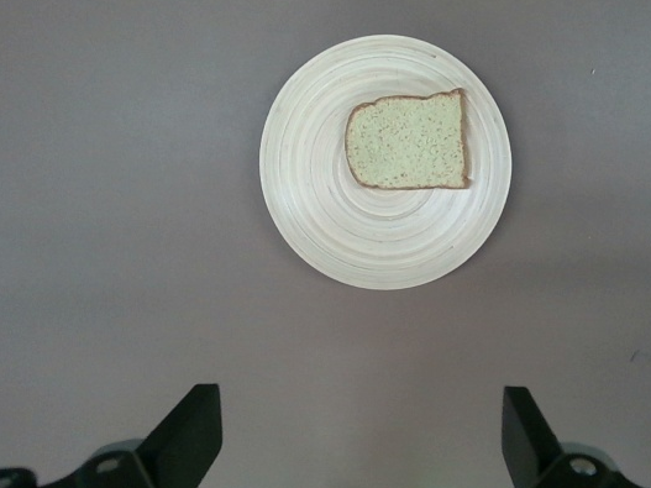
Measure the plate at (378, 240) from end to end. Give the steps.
Real size ≈ 30.4 cm
Endpoints: (385, 36), (385, 289)
Size in pixels = 289 - 36 = 253 px
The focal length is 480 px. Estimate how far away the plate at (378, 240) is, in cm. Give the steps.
Depth = focal length * real size / size in pixels = 480 * 30.4 / 253 = 57.7 cm
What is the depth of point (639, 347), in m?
0.639
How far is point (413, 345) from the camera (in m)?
0.652
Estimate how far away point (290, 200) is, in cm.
59.6
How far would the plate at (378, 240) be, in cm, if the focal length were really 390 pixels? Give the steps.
Depth = focal length * real size / size in pixels = 390 * 30.4 / 253 = 46.9 cm
